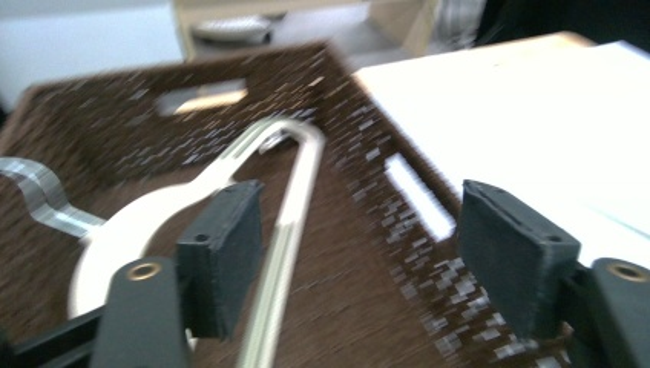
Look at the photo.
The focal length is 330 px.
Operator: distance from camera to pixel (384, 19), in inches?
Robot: Roughly 78.1 inches from the viewpoint.
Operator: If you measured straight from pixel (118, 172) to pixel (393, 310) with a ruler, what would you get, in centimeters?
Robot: Approximately 29.6 centimeters.
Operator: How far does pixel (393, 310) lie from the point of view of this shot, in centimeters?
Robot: Depth: 26.7 centimeters.
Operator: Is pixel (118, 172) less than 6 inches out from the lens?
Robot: No
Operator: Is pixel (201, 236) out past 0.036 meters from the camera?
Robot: Yes
